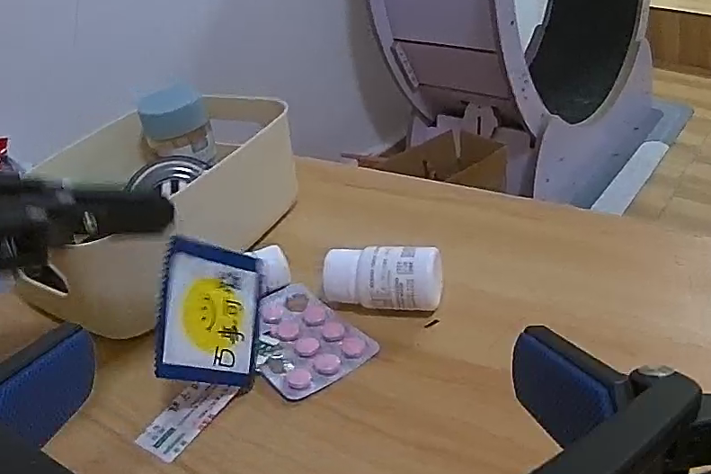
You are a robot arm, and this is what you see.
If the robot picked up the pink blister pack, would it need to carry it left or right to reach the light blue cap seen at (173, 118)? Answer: Left.
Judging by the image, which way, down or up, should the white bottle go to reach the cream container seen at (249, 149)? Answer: Up.
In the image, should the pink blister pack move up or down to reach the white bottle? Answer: Up.
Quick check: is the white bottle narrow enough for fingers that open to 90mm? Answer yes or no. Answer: Yes.
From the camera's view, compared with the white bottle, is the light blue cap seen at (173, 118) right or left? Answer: Left.
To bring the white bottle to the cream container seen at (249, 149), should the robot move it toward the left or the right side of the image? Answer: Left.
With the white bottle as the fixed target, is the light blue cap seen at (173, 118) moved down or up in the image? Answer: Down.
